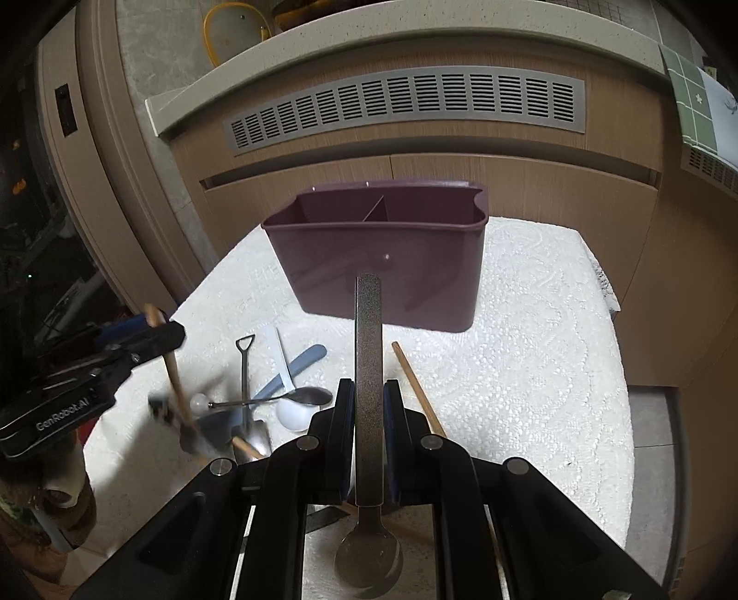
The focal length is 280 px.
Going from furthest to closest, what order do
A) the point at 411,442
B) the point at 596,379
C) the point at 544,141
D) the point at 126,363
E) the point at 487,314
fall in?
the point at 544,141
the point at 487,314
the point at 596,379
the point at 126,363
the point at 411,442

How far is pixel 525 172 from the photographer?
1.052 ft

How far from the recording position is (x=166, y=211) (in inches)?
19.61

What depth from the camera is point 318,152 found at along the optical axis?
41.3 cm

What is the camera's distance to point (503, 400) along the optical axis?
0.187 m

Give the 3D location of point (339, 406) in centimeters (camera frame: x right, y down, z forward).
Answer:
(-1.0, 3.5, 10.1)

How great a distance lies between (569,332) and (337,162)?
15.96 inches

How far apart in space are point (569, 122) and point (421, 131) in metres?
0.215

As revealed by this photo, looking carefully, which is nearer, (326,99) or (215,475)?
(215,475)

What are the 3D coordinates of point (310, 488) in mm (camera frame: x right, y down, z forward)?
(-16, 48, 66)

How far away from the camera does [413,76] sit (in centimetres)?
27.8

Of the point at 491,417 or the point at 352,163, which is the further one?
the point at 352,163

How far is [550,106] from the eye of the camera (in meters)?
0.237

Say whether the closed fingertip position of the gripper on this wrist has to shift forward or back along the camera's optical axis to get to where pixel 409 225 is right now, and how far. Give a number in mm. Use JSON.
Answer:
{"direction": "forward", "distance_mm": 51}

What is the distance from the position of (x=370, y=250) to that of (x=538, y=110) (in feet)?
1.031

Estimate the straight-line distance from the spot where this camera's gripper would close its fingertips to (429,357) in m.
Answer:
0.112

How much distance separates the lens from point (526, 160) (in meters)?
0.307

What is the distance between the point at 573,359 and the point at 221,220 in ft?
2.297

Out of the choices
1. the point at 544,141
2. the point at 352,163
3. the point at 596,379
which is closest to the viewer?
the point at 596,379

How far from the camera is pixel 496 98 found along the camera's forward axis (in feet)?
0.859

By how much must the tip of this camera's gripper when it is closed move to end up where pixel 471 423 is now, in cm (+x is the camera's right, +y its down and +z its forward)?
(7.2, 4.1, 5.1)

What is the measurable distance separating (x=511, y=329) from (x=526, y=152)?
26.9 cm

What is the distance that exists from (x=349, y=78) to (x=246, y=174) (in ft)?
0.954

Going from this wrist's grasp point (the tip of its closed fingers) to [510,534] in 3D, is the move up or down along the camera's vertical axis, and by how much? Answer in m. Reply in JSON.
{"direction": "down", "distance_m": 0.019}

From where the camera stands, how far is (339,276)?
24.0cm

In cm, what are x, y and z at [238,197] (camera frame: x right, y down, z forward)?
(-27.4, -24.6, 52.2)

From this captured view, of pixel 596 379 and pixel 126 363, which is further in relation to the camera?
pixel 596 379
